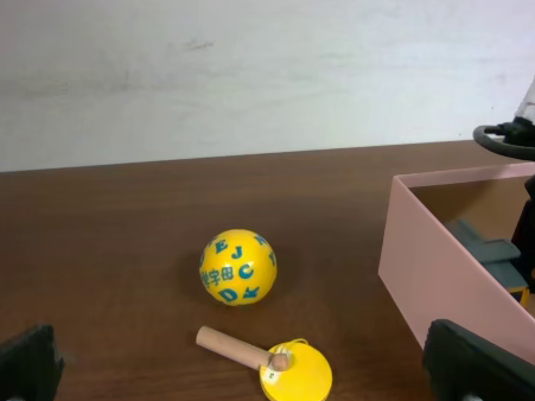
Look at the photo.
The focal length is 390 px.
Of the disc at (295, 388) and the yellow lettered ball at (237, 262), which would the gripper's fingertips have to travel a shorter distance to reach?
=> disc
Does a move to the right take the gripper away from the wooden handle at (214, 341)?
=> yes
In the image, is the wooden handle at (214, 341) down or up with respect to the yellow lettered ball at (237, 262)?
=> down
